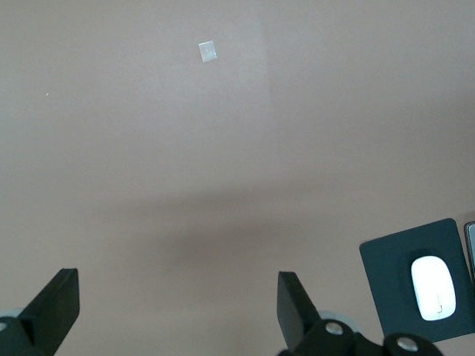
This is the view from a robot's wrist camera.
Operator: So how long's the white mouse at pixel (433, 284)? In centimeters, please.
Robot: 10.8 centimeters or so.
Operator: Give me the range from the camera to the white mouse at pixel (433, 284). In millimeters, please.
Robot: Looks like 546 millimeters.
